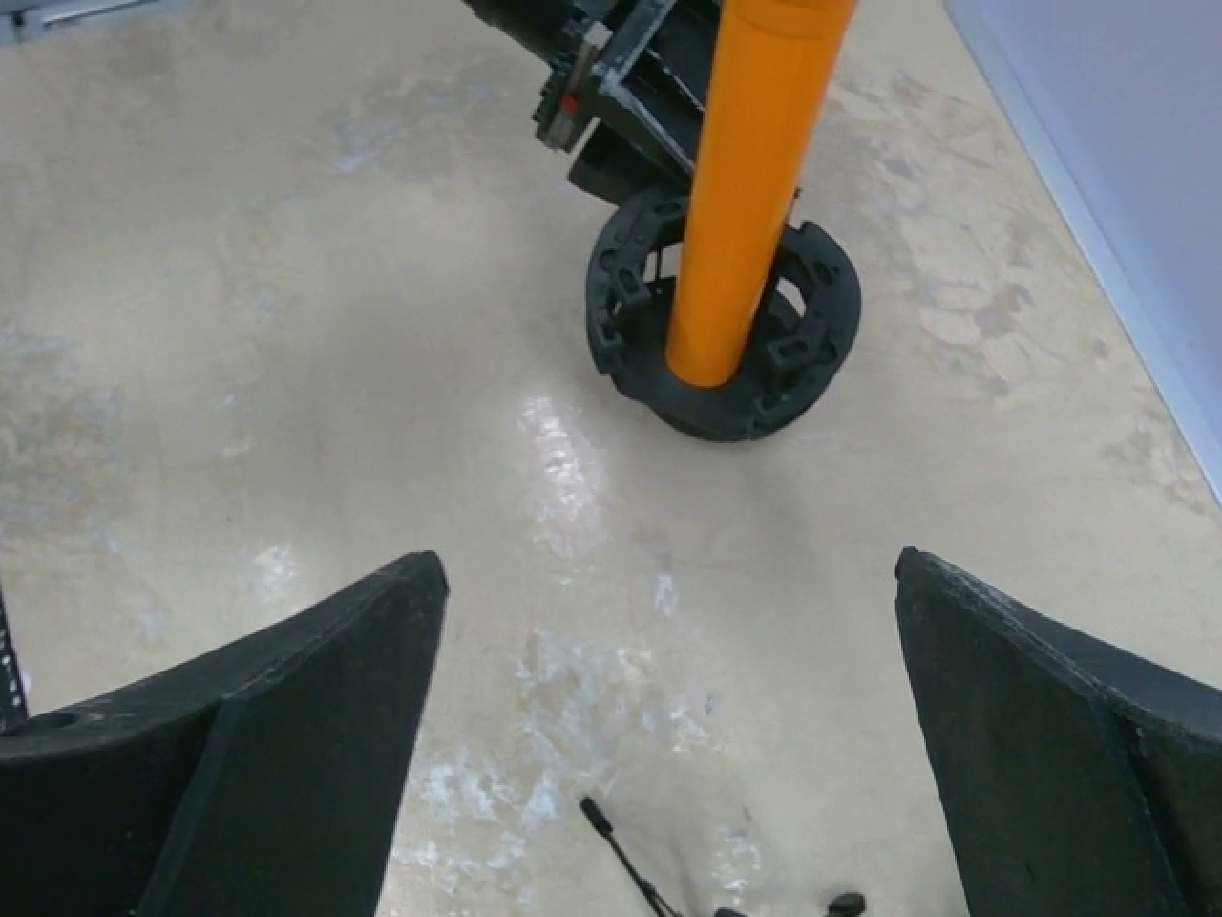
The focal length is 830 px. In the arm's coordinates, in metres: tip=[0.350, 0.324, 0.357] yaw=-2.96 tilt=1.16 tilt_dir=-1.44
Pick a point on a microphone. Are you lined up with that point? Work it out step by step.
Microphone: at (755, 172)
Going straight down, the gripper lands at: (609, 719)
Gap right in the image ≈ 0.034 m
Gap up in the image ≈ 0.148 m
Image right, in the arm's axes = (cos(yaw), sin(yaw)) = (cos(-2.96), sin(-2.96)) = (-0.984, -0.181)
Image up, in the arm's axes = (-sin(yaw), cos(yaw)) = (0.181, -0.984)
Move = gap right · image right + gap up · image up = 0.034 · (-0.984, -0.181) + 0.148 · (0.181, -0.984) = (-0.007, -0.152) m
New position = tip + move = (0.350, 0.324) + (-0.007, -0.152) = (0.343, 0.172) m
Length of the move = √((-0.007)² + (-0.152)²) = 0.152 m
Lined up (within 0.02 m)? 0.152 ≥ 0.02, so no
